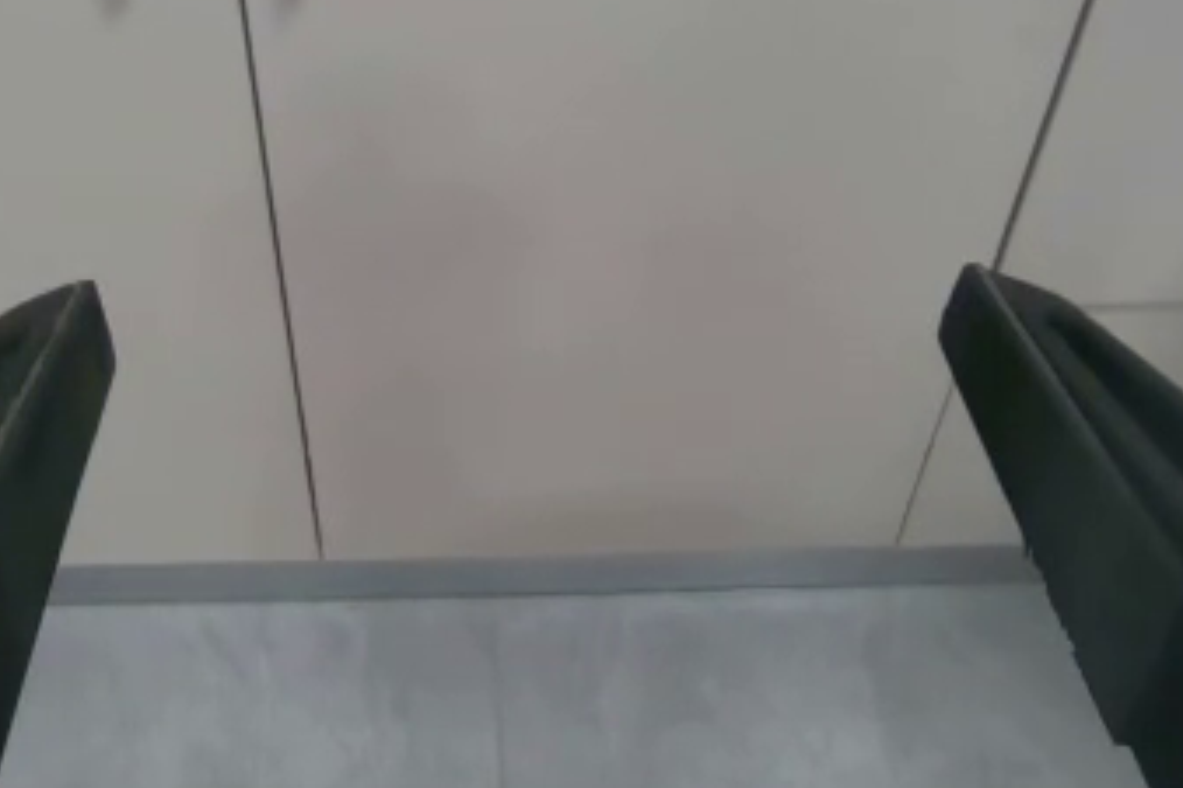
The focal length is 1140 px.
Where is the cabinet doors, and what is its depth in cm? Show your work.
Pixel: (663, 138)
Opposite edges: (271, 138), (1027, 138)
Size in pixels = 1027 - 271 = 756 px
True size ≈ 38.3 cm
Depth = focal length * true size / size in pixels = 1140 * 38.3 / 756 = 57.8 cm
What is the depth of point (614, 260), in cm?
61.6
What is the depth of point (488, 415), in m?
0.689
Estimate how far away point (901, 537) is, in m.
0.771
